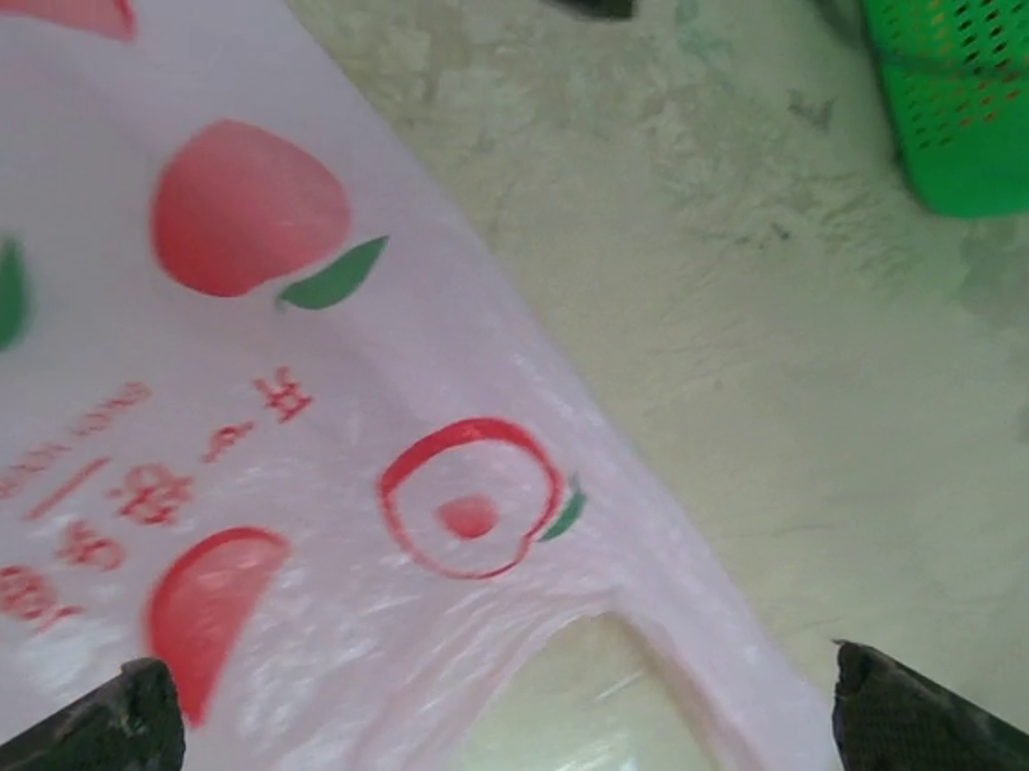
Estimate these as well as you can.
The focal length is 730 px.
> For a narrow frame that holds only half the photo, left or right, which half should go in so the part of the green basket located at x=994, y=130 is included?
Right
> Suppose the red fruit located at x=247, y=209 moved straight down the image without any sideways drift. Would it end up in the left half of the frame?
Yes
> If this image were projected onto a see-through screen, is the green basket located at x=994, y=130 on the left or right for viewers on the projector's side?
Right
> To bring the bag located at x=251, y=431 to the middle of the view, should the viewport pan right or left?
Left
